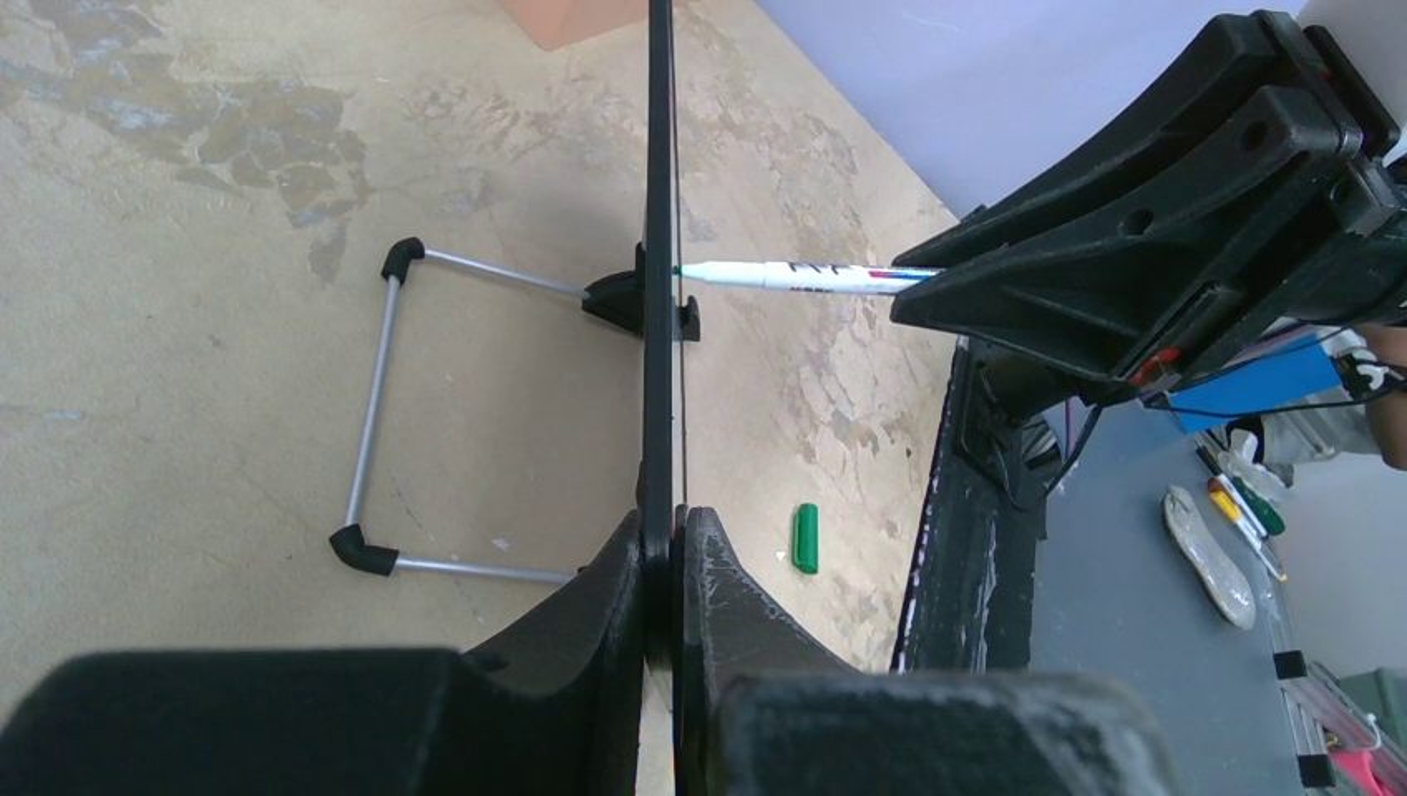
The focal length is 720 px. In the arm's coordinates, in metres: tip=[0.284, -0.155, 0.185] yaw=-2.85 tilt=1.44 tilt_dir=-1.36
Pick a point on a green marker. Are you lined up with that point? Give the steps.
Green marker: pixel (808, 514)
Spot straight below the gripper: (434, 681)
Error right in the picture ≈ 0.195 m
Error up in the picture ≈ 0.120 m
Picture right, in the arm's axes = (cos(yaw), sin(yaw)) = (cos(-2.85), sin(-2.85)) = (-0.958, -0.287)
Picture up, in the arm's axes = (-sin(yaw), cos(yaw)) = (0.287, -0.958)
Move = error right × picture right + error up × picture up = 0.195 × (-0.958, -0.287) + 0.120 × (0.287, -0.958) = (-0.152, -0.171) m
New position = tip + move = (0.284, -0.155) + (-0.152, -0.171) = (0.132, -0.326) m
Distance to move = √((-0.152)² + (-0.171)²) = 0.229 m
Lined up (within 0.02 m)? 0.229 ≥ 0.02, so no
